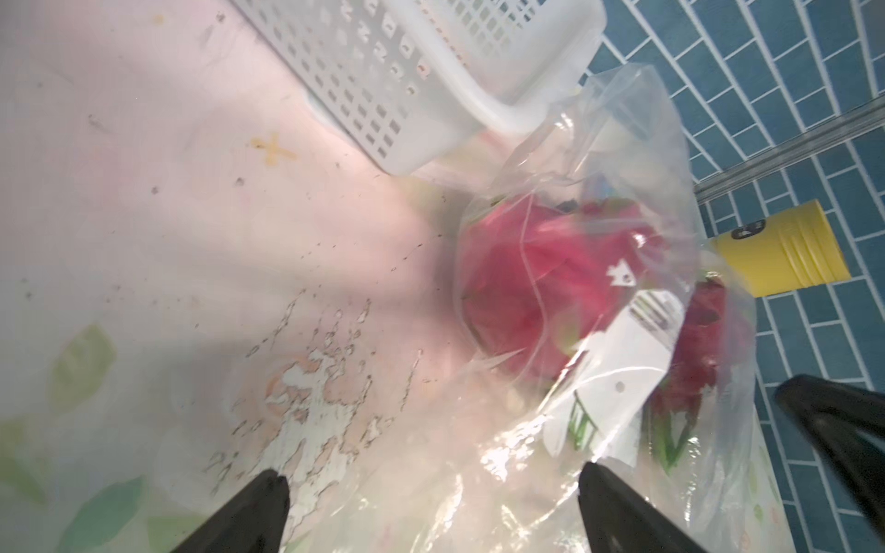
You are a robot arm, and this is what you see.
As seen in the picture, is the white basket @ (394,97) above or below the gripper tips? In the picture, the white basket @ (394,97) is above the gripper tips.
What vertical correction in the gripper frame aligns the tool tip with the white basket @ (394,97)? You'd move 10.3 centimeters up.
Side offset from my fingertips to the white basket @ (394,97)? Close to 2.1 centimeters to the left.
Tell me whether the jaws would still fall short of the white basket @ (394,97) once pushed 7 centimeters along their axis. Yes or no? yes
